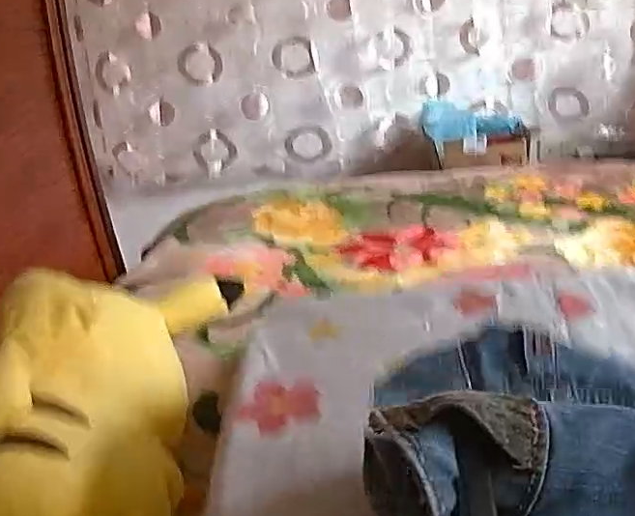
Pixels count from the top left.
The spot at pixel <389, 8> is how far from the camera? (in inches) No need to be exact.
I'd say 73 in.
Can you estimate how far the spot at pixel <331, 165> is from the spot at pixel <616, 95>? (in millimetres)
~1066 mm
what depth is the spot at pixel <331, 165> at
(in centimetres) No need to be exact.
Around 211 cm.
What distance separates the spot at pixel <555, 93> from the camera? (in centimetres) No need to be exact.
196 cm, roughly.
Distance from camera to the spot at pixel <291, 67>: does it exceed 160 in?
no
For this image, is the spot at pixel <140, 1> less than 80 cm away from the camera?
no
